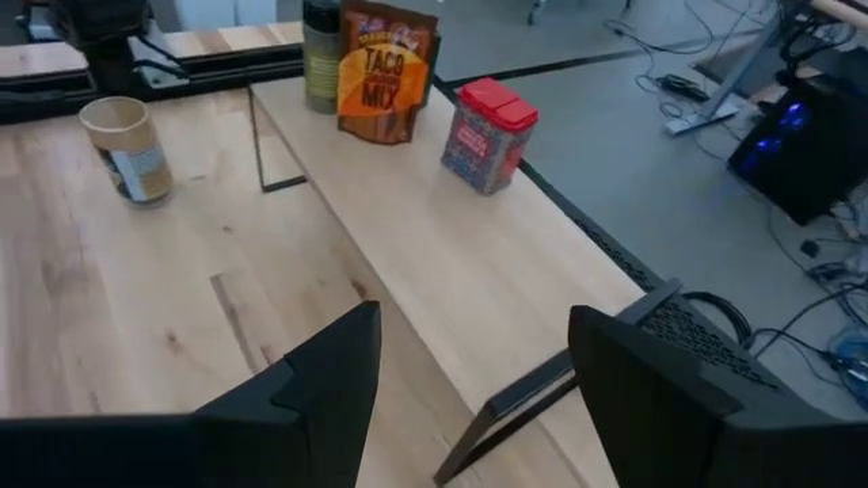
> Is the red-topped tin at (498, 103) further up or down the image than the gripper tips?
up
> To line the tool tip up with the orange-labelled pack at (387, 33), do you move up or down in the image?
up
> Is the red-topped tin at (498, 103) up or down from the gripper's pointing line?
up
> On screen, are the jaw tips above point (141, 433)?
yes
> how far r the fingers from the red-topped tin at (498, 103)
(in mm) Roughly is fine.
300
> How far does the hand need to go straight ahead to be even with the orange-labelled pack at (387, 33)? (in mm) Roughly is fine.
309
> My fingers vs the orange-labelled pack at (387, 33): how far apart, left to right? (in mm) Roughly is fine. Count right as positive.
-52
